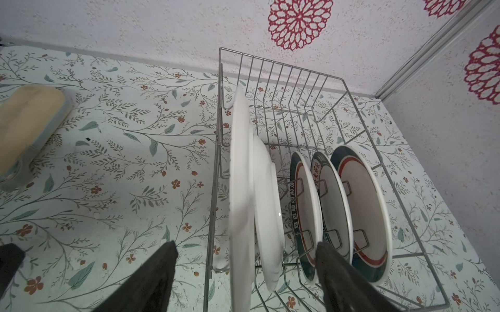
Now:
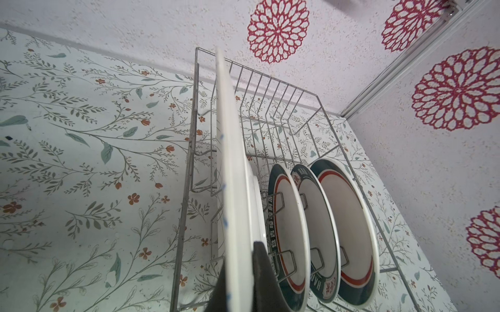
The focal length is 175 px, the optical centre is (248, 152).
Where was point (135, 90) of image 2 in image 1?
[171, 92]
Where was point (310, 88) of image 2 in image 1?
[338, 70]
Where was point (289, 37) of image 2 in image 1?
[312, 20]
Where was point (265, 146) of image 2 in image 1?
[288, 135]
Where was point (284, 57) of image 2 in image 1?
[308, 42]
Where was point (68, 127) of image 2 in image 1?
[124, 128]
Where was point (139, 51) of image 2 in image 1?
[172, 55]
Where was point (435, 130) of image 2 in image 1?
[494, 106]
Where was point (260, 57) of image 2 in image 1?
[282, 45]
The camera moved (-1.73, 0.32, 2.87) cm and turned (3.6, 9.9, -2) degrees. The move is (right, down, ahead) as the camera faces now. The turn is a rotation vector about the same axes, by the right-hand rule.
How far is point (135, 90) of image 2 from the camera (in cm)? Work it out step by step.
Match in image 1: (171, 92)
Lens distortion: small
Without the rotation = (171, 92) rotated by (-3.6, -9.9, 2) degrees = (136, 96)
Parallax in y = 96 − 90 = 6 px, too small to triangulate
Depth by eye ≈ 38.3 cm
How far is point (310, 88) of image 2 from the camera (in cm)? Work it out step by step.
Match in image 1: (338, 70)
Lens distortion: small, but non-square pixels can throw off triangulation
Depth by eye ≈ 65.4 cm
